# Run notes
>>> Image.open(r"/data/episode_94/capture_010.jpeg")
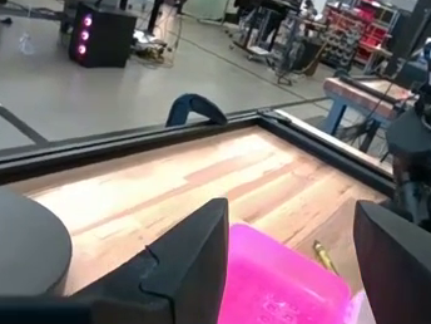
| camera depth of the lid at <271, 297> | 38.8cm. |
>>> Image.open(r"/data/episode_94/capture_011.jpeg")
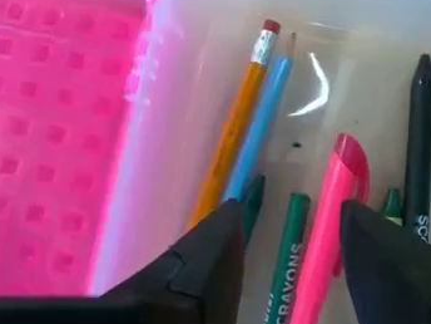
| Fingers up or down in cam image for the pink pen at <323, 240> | Down. |
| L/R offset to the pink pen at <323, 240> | 1.4cm right. |
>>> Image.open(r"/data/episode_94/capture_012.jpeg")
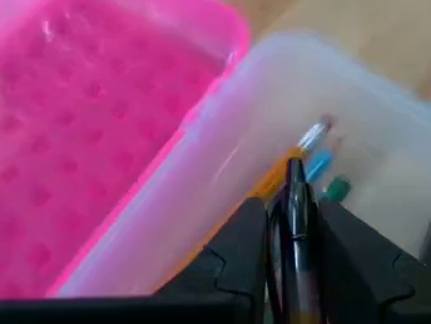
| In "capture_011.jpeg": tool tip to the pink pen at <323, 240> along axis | 4.1cm. |
